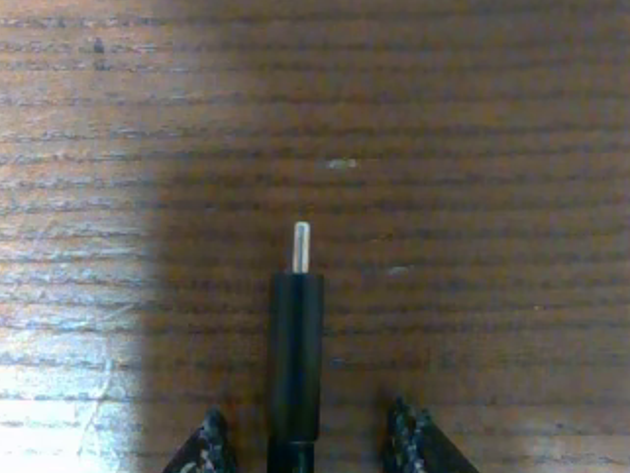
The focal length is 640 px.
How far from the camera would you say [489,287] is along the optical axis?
9.6 cm

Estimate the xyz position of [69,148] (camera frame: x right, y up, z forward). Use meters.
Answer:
(-0.037, 0.013, 0.095)

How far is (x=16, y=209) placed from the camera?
96 mm

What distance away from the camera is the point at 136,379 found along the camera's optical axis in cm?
9.8

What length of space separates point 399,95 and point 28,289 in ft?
0.209

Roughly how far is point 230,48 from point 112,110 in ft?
0.065

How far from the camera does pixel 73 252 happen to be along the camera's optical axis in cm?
9.6

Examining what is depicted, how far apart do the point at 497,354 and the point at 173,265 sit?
0.167ft

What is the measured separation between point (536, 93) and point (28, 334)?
8.5cm

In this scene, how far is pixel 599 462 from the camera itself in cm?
9.8

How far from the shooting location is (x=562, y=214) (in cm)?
9.5

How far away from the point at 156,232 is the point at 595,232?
6.5 centimetres

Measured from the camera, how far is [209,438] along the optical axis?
93 millimetres

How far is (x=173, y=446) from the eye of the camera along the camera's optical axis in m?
0.099

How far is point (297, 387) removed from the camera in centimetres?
8.8

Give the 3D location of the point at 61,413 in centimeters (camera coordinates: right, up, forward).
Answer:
(-4.0, -2.8, 9.9)

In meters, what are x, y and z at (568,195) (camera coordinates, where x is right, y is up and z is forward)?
(0.037, 0.006, 0.094)

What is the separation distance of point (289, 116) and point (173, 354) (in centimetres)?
4.0
